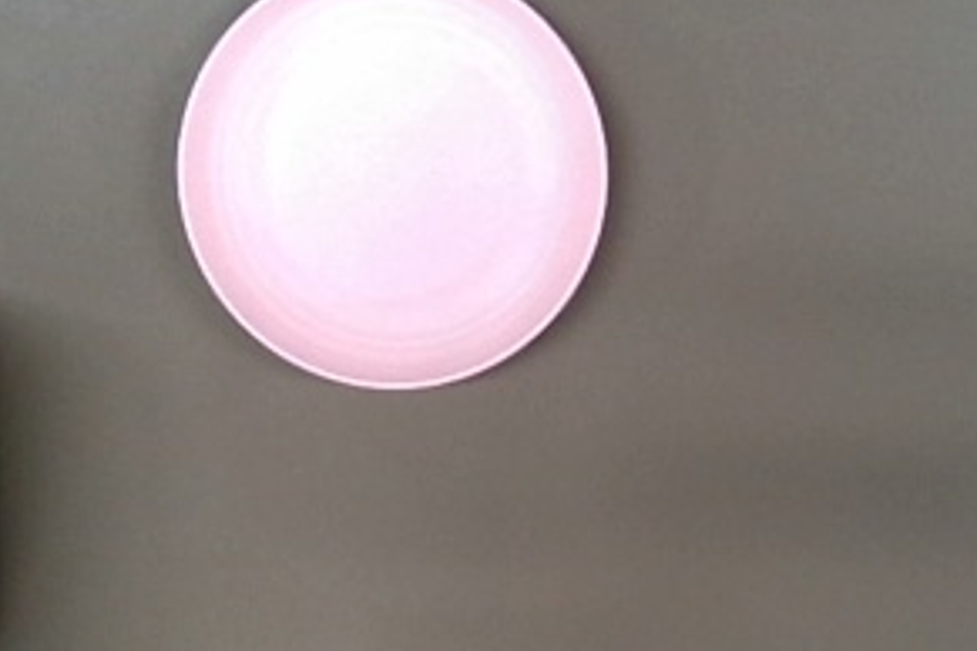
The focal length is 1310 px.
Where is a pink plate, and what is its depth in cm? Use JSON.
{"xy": [387, 169], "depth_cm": 61.9}
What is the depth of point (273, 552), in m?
0.67
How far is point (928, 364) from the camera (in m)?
0.64
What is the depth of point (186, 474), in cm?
66.0
